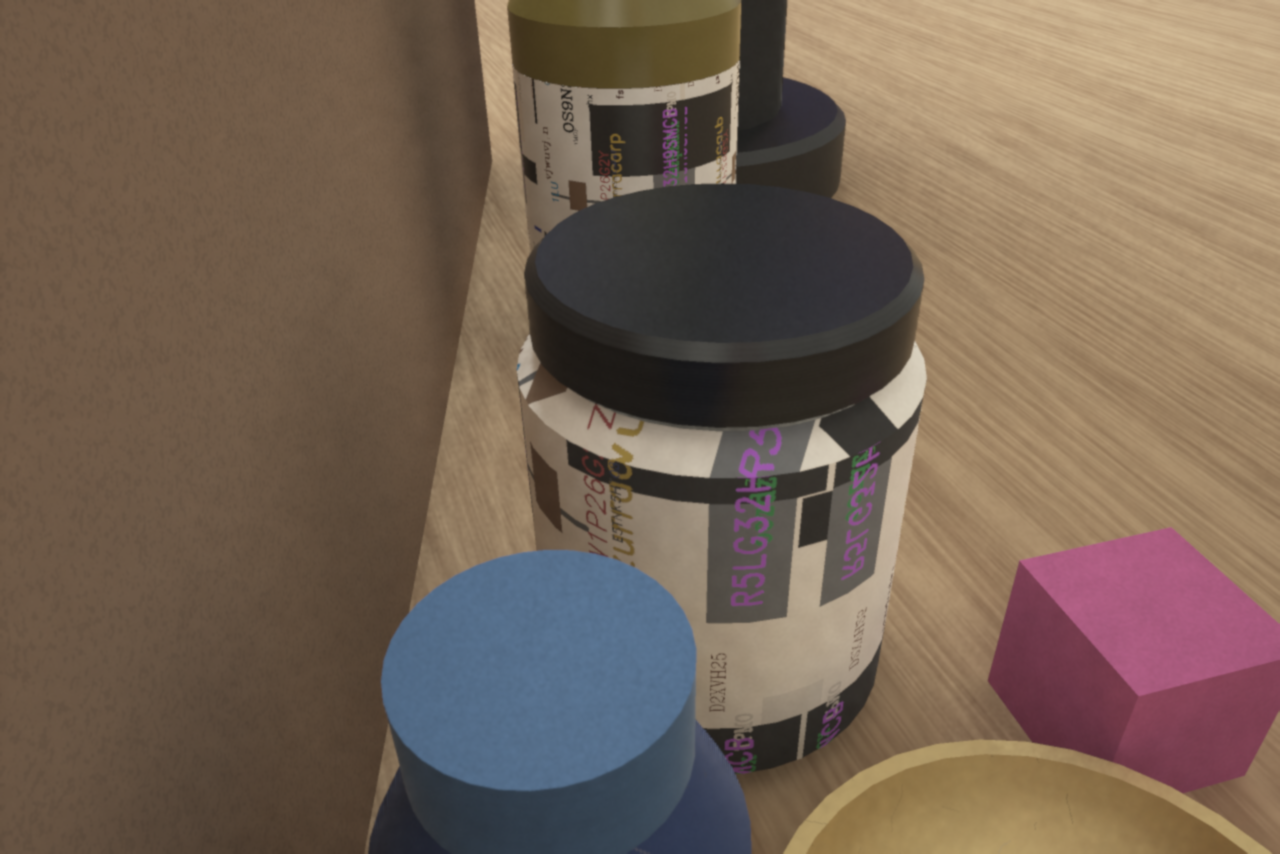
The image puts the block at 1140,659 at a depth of 167mm.
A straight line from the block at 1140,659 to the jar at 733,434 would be 85mm long.
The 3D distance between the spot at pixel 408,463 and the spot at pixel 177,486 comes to 129mm.
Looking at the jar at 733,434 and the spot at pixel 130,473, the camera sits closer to the spot at pixel 130,473.
